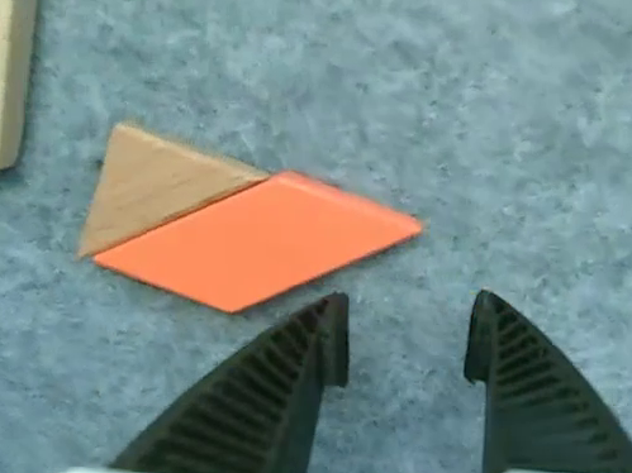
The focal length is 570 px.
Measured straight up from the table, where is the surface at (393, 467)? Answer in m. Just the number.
0.000
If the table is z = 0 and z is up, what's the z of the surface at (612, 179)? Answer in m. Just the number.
0.000
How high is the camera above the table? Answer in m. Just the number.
0.134
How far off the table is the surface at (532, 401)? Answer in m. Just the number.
0.050
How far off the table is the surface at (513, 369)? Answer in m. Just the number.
0.041
